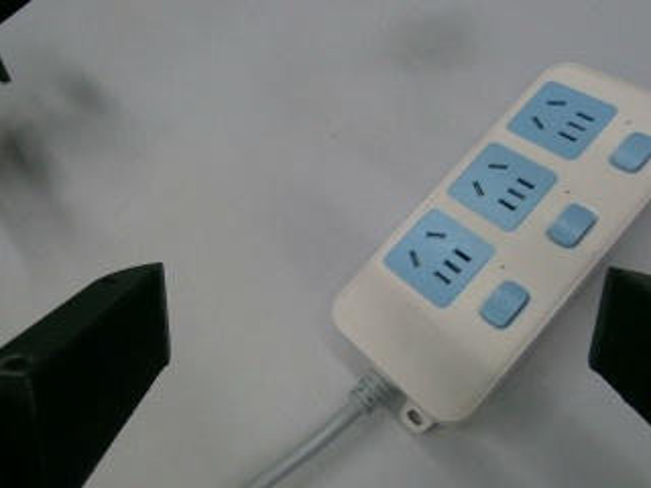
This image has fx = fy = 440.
### How far does the camera sit from the spot at pixel (320, 245)? Report lengths in millimeters. Return JSON.
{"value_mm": 236}

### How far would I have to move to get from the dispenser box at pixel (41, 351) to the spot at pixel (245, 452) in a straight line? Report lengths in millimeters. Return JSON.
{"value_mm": null}

### Tell me if the spot at pixel (346, 31) is farther away than the strip at pixel (513, 234). Return JSON.
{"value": true}

### Can you tell how far the spot at pixel (180, 125) is from the camera? Report lengths in millimeters. Return JSON.
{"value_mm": 311}

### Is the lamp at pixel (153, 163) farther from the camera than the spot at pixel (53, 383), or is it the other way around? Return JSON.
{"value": null}

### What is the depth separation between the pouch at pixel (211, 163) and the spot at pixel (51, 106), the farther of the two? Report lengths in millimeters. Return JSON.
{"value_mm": null}

